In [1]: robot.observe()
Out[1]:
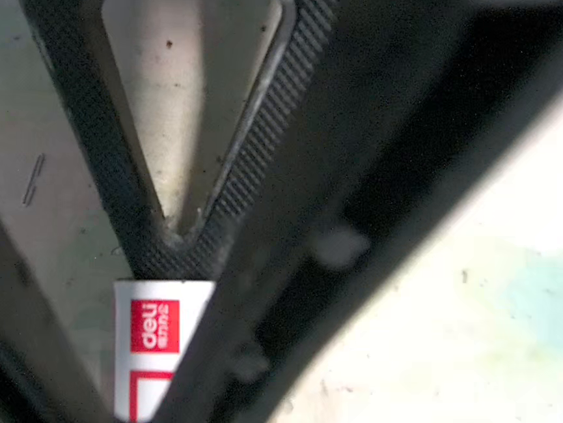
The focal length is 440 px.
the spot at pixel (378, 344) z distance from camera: 10.6 centimeters
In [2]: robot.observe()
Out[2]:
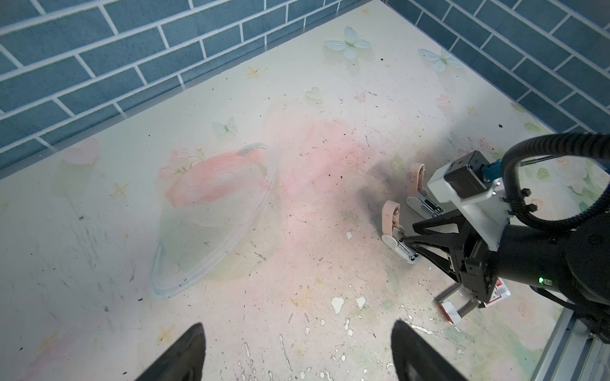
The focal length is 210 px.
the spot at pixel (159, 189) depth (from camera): 34.1 centimeters
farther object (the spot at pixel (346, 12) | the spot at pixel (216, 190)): the spot at pixel (346, 12)
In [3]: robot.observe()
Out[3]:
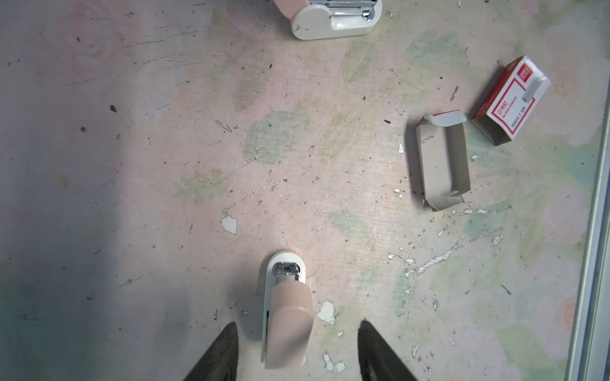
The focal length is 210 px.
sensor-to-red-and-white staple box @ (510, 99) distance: 15.9 centimeters
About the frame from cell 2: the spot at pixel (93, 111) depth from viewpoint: 37.3 centimeters
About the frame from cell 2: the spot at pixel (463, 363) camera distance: 30.2 centimeters
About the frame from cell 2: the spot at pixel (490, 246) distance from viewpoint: 21.9 centimeters
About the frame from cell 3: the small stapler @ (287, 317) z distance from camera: 11.5 centimeters
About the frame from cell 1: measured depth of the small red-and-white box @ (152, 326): 8.5 centimeters
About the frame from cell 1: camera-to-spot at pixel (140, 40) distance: 10.3 centimeters
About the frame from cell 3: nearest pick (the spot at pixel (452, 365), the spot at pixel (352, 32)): the spot at pixel (352, 32)
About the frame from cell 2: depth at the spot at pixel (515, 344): 31.9 centimeters
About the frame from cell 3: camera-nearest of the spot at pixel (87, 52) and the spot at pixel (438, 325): the spot at pixel (87, 52)
